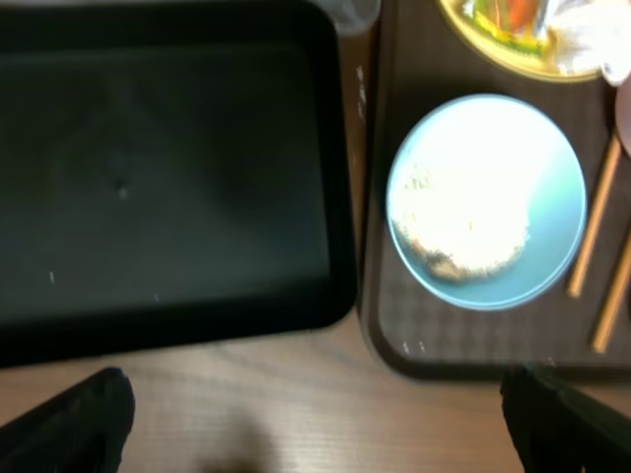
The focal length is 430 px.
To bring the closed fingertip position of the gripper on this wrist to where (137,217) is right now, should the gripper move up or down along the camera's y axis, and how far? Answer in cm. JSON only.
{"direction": "up", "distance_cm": 4.6}

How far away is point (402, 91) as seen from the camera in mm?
280

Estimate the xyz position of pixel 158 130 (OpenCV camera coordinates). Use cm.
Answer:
(-9.6, -6.5, 26.1)

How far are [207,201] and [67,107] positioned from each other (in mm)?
100

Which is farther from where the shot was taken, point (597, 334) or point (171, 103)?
point (597, 334)

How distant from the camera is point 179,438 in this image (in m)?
0.275

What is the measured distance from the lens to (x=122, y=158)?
0.851ft

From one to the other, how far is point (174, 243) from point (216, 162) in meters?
0.057

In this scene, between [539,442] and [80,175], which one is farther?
[80,175]

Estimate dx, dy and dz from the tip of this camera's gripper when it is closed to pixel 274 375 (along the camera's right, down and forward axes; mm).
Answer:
(-26, 57, 185)

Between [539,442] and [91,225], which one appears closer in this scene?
[539,442]

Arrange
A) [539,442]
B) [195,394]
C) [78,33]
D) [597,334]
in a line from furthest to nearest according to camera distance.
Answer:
[597,334] > [195,394] > [78,33] > [539,442]

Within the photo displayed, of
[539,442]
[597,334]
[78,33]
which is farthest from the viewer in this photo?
[597,334]

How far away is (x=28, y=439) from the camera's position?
0.062 metres

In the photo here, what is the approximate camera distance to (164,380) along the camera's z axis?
27.2cm

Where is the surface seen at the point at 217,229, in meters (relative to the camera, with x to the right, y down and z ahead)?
(-0.061, -0.005, 0.268)

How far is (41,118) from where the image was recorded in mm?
253

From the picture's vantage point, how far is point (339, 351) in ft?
0.931

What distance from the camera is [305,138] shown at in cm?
27.4

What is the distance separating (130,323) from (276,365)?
0.314 ft

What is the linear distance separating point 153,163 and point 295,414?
18.5cm

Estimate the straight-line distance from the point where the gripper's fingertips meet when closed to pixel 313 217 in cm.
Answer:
18.7

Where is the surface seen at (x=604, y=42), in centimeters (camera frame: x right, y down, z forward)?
(17.3, -11.6, 25.3)

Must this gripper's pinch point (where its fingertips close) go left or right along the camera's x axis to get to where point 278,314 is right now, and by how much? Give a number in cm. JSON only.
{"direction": "left", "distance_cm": 2.3}

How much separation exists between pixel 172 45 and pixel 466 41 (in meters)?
0.186

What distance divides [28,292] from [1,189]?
63mm

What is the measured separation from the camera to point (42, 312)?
257 mm
